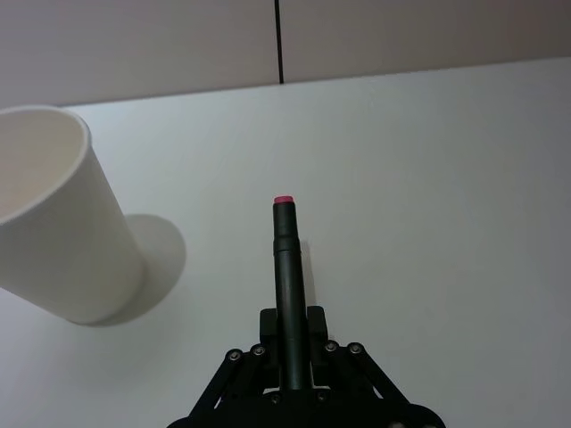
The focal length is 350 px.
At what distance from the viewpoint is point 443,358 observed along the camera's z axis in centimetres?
22.0

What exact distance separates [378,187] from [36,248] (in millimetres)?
243

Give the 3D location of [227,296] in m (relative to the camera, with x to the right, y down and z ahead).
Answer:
(-0.041, 0.058, 0.249)

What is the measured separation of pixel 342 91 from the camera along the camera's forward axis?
1.251 feet

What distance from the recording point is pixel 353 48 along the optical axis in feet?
1.25

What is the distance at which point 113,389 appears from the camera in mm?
218

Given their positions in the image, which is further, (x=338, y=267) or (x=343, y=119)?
(x=343, y=119)

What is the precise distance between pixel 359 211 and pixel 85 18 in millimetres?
314

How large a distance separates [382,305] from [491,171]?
0.17m

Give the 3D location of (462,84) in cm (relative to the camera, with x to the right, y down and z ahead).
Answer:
(19.4, -14.2, 37.9)

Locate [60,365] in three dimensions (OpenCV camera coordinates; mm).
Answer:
(-146, 99, 227)

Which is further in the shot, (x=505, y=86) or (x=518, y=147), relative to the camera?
(x=505, y=86)

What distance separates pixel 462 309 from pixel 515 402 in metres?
0.06

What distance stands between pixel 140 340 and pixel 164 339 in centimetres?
1.6

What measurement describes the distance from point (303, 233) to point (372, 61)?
0.24 m

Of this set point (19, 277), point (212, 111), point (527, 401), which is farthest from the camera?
point (212, 111)

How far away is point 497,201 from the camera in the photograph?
0.29 m

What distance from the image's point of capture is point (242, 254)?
0.878ft

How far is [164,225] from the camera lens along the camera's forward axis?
0.936 ft

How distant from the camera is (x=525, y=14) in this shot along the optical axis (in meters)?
0.37

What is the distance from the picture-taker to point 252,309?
0.24 metres

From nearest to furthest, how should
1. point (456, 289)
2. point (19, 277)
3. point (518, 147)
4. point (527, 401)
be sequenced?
1. point (19, 277)
2. point (527, 401)
3. point (456, 289)
4. point (518, 147)

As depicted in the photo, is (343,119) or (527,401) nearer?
(527,401)
